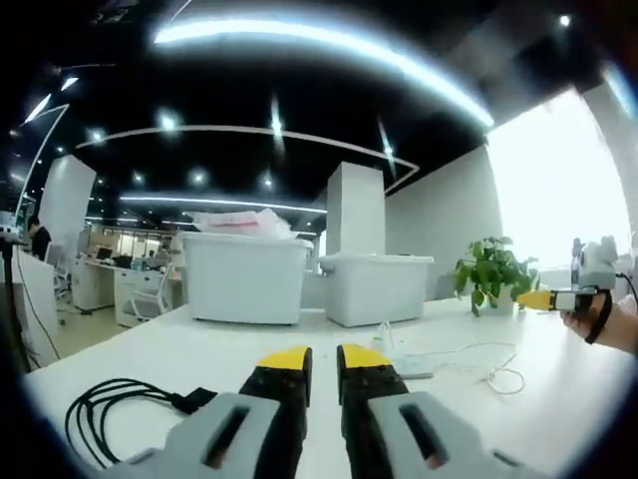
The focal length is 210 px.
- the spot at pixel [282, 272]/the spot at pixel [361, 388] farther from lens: The spot at pixel [282, 272].
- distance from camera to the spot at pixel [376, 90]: 197.7 centimeters.
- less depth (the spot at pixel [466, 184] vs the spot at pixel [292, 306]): The spot at pixel [292, 306].
